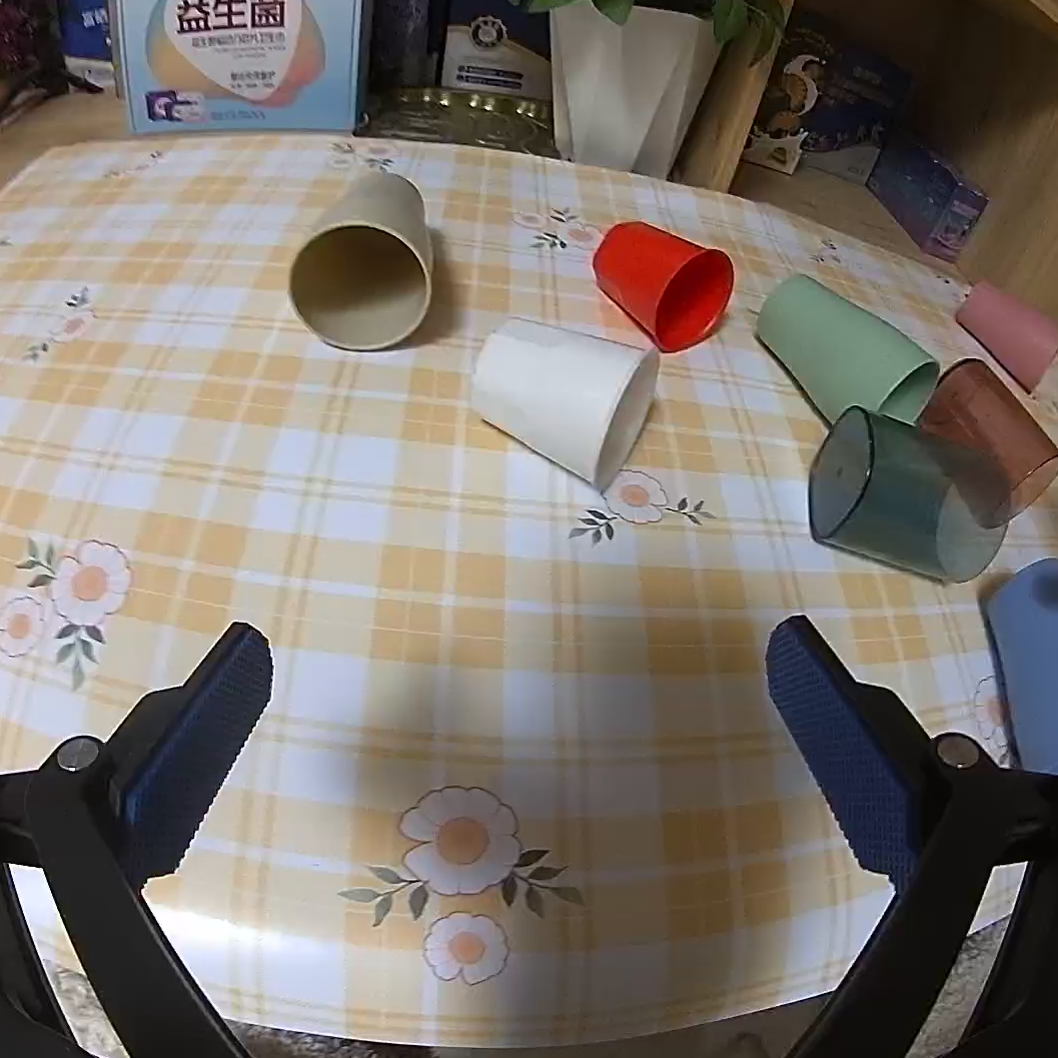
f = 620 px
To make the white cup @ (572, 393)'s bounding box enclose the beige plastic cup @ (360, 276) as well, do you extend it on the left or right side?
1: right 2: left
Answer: 2
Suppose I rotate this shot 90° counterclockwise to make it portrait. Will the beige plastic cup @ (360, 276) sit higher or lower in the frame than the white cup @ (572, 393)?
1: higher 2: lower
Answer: 2
